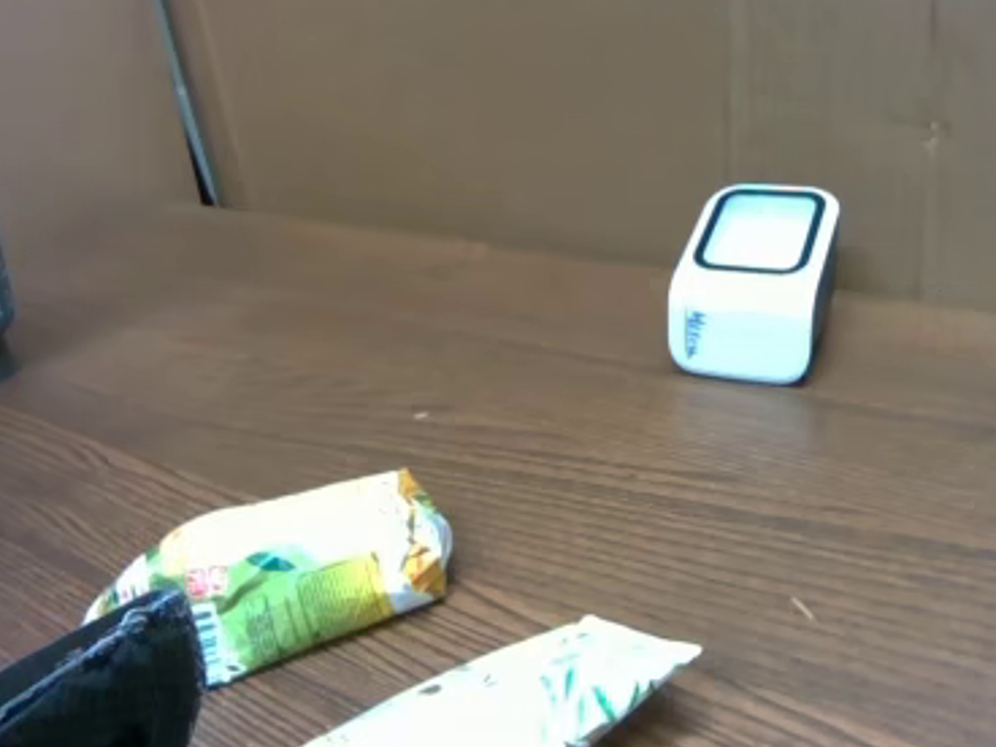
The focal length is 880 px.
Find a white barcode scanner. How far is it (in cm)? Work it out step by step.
Position in the image: (751, 285)
Endpoints: (674, 272), (828, 289)
Span in pixels = √((828 - 674)² + (289 - 272)²) = 155 px
Physical span ≈ 9.3 cm
Depth = focal length × physical span / span in pixels = 880 × 9.3 / 155 = 52.8 cm
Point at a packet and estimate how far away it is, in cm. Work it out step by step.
Position in the image: (312, 564)
Endpoints: (240, 507), (297, 650)
Span in pixels = √((297 - 240)² + (650 - 507)²) = 154 px
Physical span ≈ 6.6 cm
Depth = focal length × physical span / span in pixels = 880 × 6.6 / 154 = 37.7 cm
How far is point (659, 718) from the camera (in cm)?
31.7
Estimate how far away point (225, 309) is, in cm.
71.8
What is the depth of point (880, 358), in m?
0.56
